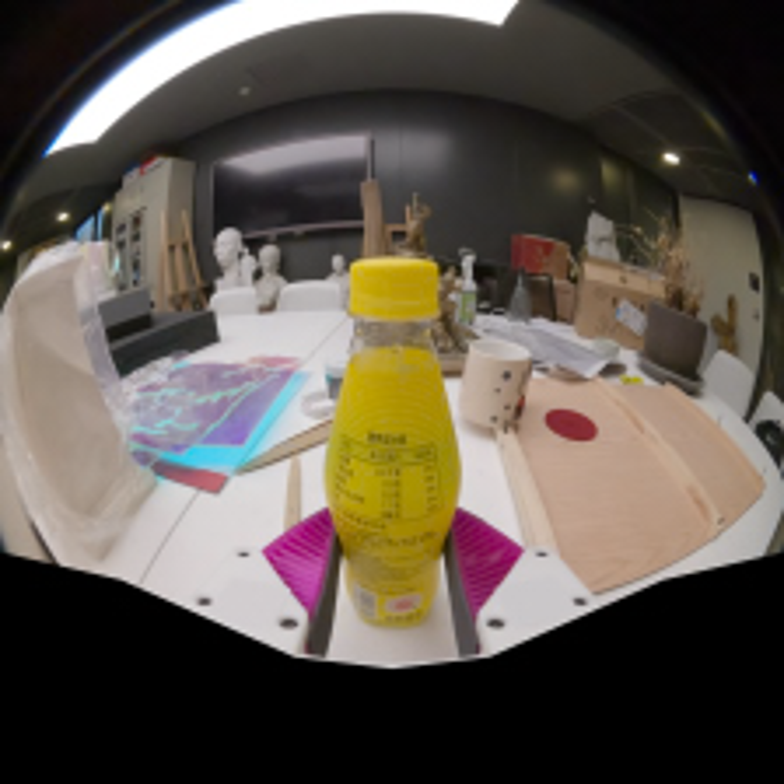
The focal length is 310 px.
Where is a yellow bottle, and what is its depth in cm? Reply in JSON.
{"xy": [393, 460], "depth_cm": 10.1}
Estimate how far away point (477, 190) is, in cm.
210.9
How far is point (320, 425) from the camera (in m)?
0.411
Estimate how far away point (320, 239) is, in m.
2.333
